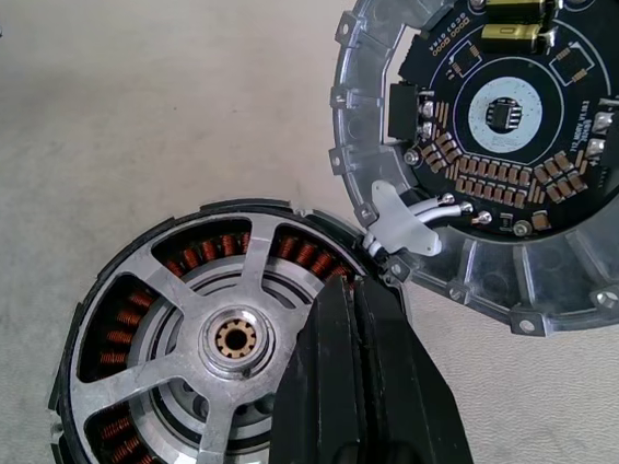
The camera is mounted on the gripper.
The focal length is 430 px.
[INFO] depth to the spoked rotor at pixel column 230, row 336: 4.3 in
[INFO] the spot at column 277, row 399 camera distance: 2.6 in
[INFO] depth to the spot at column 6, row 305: 5.6 in
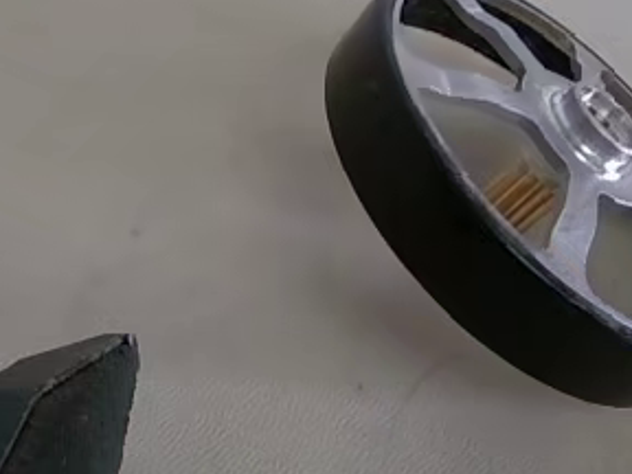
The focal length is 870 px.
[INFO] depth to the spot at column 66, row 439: 3.1 in
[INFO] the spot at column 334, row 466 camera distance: 5.0 in
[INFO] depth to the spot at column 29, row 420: 2.8 in
